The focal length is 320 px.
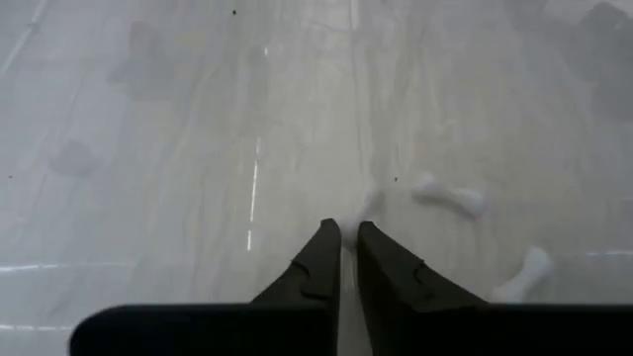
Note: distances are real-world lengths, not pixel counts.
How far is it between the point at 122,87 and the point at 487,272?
0.515 feet

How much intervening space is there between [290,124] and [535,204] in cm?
9.4

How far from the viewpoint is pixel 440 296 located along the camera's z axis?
60 mm

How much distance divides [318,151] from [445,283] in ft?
0.229

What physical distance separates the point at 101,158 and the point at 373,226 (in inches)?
4.12

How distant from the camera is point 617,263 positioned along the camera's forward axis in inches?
4.12

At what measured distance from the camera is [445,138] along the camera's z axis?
0.123 metres

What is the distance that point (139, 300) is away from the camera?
10.3 centimetres

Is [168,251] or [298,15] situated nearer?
[168,251]

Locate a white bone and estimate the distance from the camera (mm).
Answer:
[366, 206], 114 mm

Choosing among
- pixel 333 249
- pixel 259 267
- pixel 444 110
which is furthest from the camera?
pixel 444 110

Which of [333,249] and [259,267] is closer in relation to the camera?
[333,249]

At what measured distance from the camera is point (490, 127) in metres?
0.124

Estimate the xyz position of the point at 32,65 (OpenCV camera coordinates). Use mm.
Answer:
(-125, -50, 138)

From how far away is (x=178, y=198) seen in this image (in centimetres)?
11.5

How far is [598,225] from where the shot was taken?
0.109 m

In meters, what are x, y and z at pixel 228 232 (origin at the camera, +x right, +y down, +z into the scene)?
(-0.031, 0.018, 0.111)

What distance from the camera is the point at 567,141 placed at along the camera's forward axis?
0.397 feet
